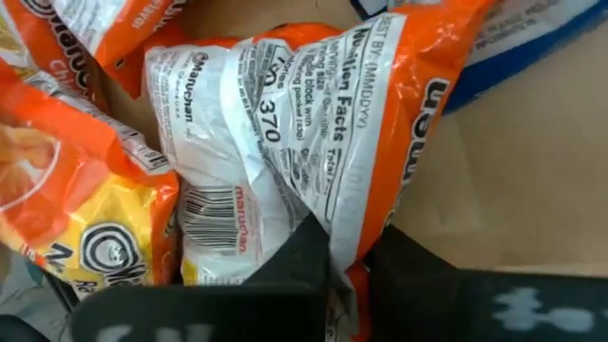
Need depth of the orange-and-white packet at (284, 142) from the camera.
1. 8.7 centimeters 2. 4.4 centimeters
1.
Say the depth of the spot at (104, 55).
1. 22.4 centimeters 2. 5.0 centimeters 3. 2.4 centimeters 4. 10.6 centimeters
4.
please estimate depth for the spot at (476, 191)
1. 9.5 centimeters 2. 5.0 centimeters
1.
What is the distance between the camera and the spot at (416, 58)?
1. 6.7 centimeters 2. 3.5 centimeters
1.
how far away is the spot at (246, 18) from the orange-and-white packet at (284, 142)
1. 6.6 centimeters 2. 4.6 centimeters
1.
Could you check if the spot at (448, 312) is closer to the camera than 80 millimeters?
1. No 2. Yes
2.
